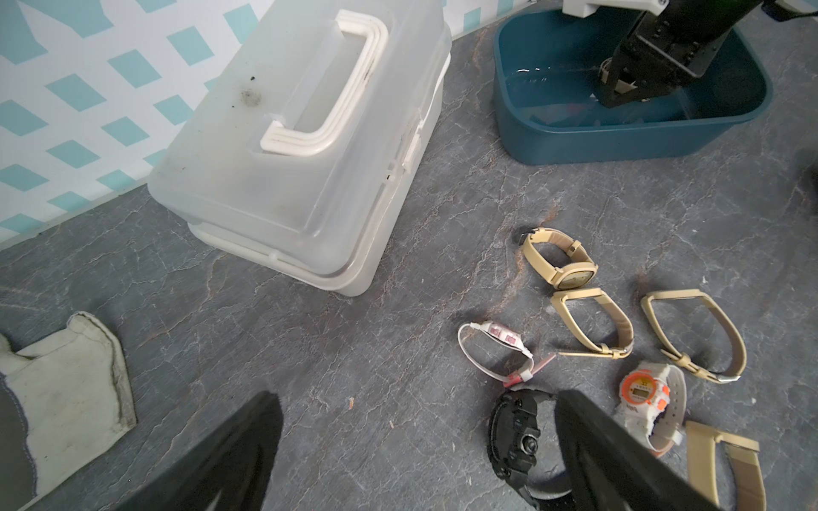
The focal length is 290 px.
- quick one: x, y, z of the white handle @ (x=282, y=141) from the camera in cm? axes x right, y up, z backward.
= (-8.9, 6.8, -19.5)
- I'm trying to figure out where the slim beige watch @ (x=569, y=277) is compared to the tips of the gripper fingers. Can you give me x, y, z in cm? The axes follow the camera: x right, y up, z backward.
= (13.8, 2.6, -15.8)
